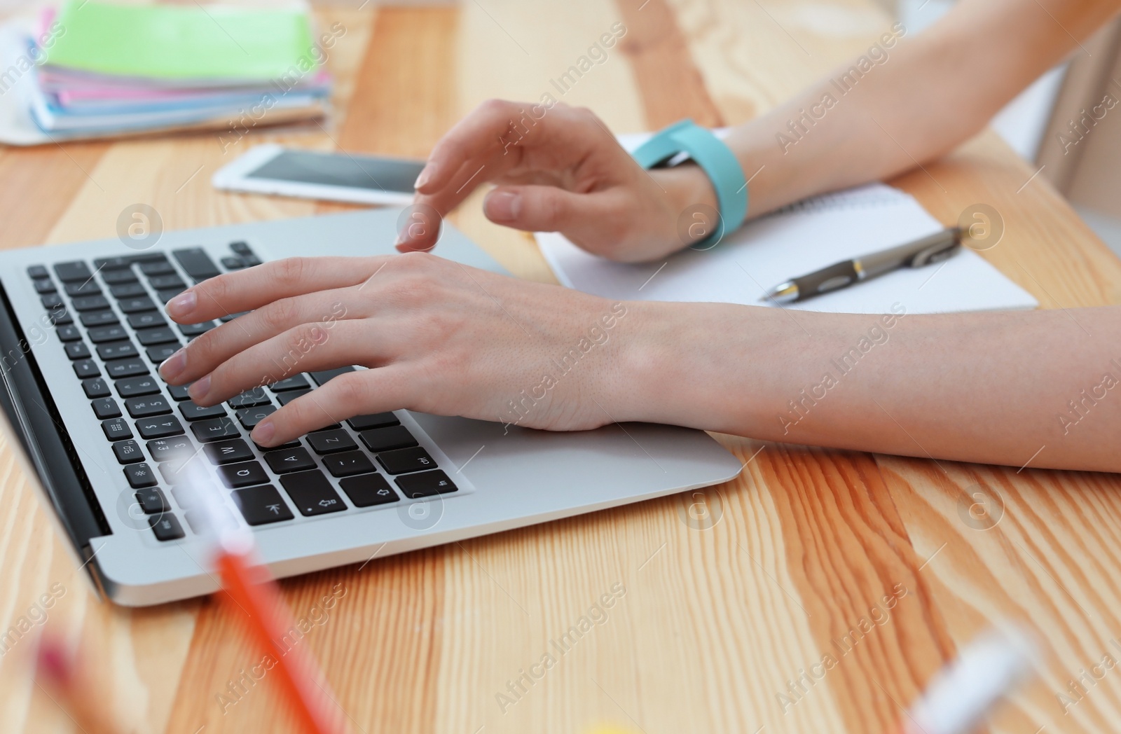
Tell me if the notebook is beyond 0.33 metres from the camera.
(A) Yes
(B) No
(A) Yes
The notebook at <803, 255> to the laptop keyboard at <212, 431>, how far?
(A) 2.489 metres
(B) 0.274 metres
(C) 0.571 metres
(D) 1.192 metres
(B) 0.274 metres
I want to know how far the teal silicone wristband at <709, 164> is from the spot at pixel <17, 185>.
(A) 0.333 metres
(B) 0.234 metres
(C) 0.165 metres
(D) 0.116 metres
(A) 0.333 metres
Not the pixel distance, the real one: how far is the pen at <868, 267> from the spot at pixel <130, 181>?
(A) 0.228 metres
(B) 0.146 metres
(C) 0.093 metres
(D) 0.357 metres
(D) 0.357 metres
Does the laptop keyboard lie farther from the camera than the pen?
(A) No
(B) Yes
(A) No
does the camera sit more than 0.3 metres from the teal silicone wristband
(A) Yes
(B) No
(A) Yes
